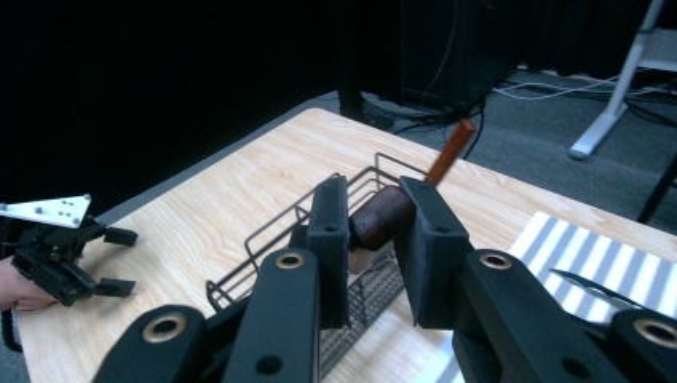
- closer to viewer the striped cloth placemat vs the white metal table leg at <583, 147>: striped cloth placemat
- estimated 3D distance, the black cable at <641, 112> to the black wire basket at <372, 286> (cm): 186
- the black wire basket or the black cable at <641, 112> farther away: black cable
